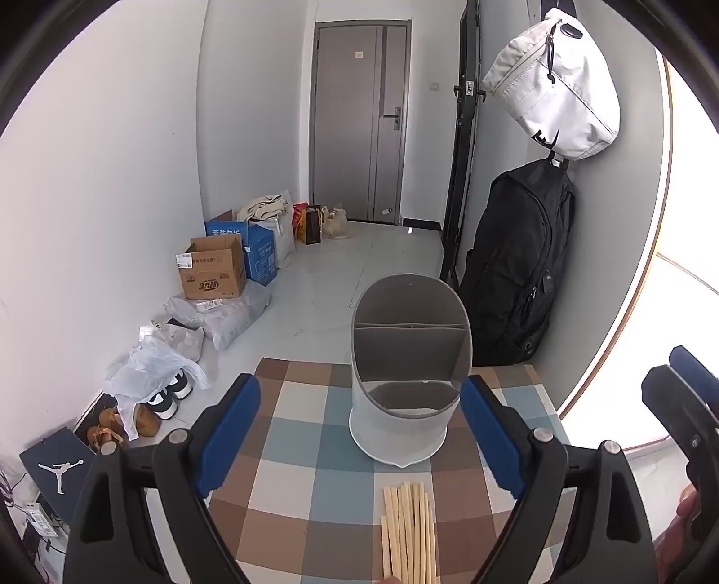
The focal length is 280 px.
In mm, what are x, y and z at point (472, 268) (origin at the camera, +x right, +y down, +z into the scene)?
(254, -85, 583)

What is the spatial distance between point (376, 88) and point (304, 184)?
3.306ft

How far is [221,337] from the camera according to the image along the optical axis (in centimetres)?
87.9

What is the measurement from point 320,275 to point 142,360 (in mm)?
980

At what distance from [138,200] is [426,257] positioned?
158.9cm

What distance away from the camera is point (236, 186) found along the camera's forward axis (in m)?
1.26

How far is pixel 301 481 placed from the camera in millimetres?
228

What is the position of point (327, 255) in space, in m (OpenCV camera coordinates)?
(-0.190, -0.309, 1.655)

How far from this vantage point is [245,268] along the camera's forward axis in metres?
1.07

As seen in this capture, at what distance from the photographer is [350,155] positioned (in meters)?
2.00

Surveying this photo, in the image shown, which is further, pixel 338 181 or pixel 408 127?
pixel 338 181

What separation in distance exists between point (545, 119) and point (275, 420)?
0.54 metres

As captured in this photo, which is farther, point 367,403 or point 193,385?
point 193,385

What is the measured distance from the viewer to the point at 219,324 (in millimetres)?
887

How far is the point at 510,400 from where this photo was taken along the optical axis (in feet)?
1.05

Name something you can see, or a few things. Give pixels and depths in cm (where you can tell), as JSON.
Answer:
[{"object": "white bag", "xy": [557, 86]}, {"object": "black backpack", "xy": [517, 270], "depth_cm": 41.1}, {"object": "checked tablecloth", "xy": [306, 454], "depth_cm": 25.5}, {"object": "grey door", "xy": [360, 121], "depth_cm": 183.8}]

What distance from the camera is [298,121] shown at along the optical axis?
1782 millimetres

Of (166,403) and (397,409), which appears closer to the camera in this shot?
(397,409)
